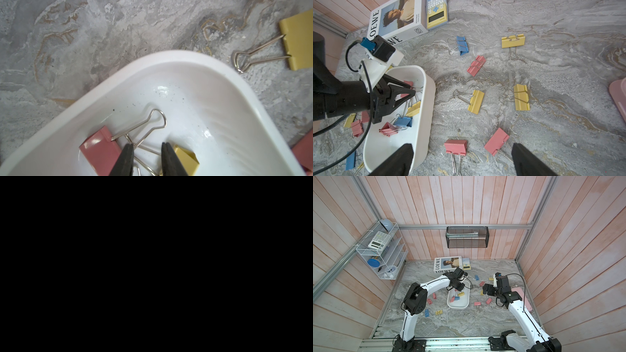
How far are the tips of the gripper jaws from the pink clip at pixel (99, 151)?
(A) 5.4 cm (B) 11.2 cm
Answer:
A
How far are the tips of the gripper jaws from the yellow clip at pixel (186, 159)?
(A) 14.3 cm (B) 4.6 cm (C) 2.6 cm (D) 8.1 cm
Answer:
B
